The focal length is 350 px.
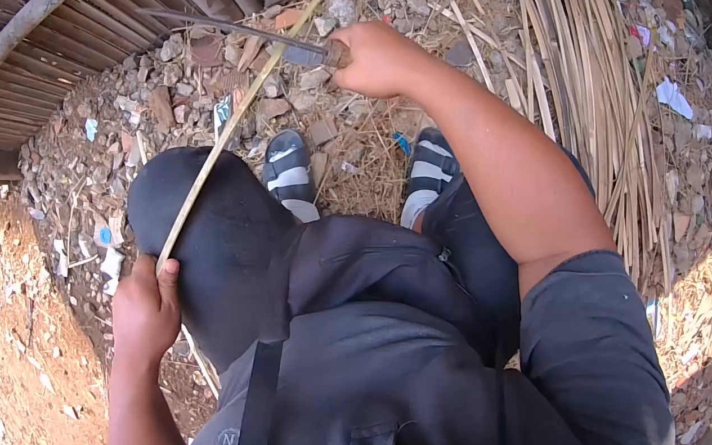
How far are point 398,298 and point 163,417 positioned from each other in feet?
1.00

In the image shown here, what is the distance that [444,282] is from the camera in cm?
36.7

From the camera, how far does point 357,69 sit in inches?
13.06

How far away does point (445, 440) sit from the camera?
0.622 ft

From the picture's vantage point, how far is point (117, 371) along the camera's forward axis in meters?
0.28

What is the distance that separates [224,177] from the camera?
1.258ft

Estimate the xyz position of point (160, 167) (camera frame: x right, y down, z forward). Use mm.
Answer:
(-223, -59, 348)

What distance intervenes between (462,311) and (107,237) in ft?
2.97

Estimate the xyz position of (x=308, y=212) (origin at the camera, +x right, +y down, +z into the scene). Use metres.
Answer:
(-0.091, -0.019, 0.660)

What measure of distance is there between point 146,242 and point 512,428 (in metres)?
0.40

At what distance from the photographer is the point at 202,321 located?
0.39m

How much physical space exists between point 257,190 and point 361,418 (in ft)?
0.95

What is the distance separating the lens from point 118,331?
29.9 cm

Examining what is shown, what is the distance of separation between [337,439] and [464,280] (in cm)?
24.3

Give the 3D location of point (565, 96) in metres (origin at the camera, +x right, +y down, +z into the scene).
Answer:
(0.488, -0.267, 0.648)

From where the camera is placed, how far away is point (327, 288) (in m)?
0.34

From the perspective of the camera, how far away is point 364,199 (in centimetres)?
72.0
